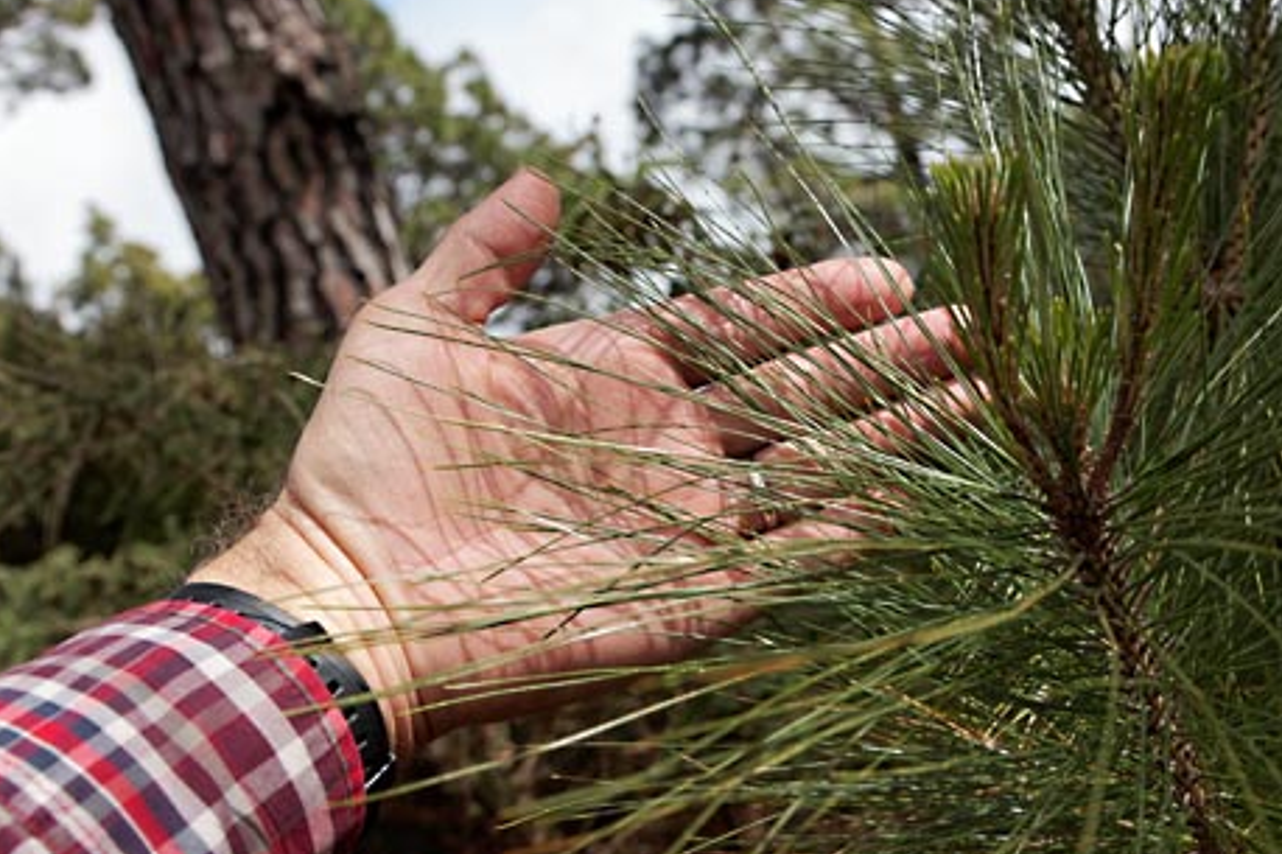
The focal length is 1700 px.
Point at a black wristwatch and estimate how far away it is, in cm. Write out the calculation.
Pixel: (323, 667)
Endpoints: (211, 583), (396, 768)
Span in the image = sqrt((396 - 211)^2 + (768 - 583)^2) = 262 px
Real span ≈ 6.5 cm
Distance = focal length * real span / span in the image = 1700 * 6.5 / 262 = 42.2 cm
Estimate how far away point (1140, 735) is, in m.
0.340
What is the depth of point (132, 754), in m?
0.381
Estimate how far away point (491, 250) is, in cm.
42.3
